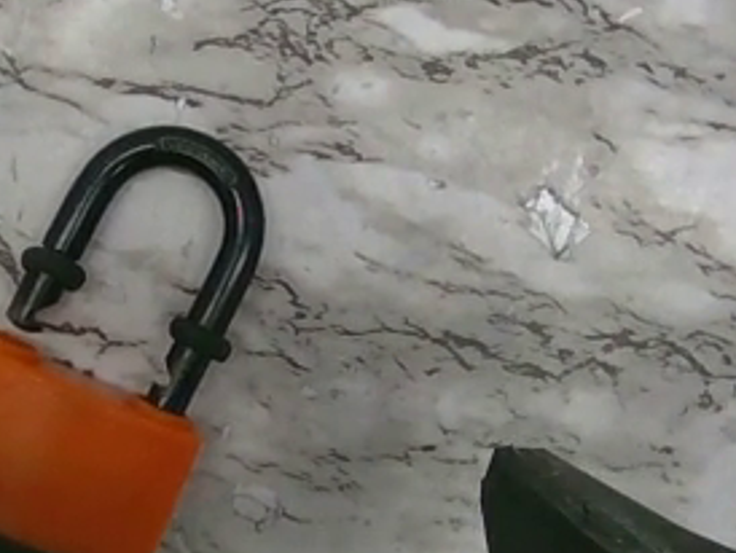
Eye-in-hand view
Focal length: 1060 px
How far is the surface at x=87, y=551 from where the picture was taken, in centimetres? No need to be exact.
15 centimetres.
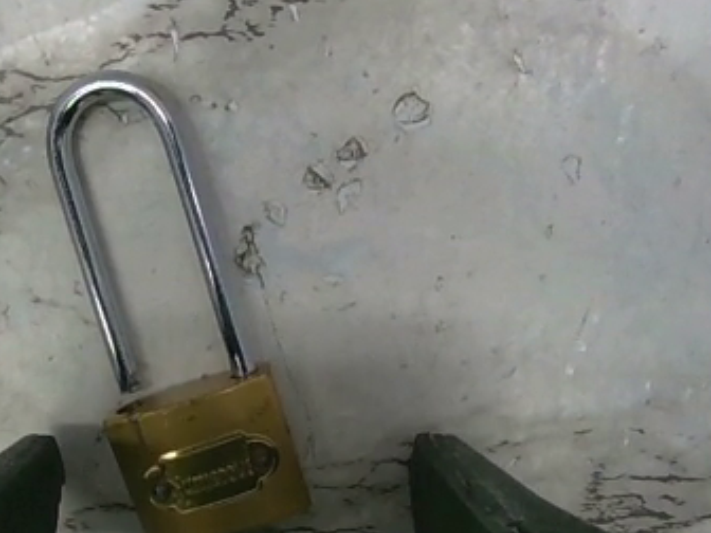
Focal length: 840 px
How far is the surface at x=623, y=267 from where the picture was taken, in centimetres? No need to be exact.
15 centimetres.
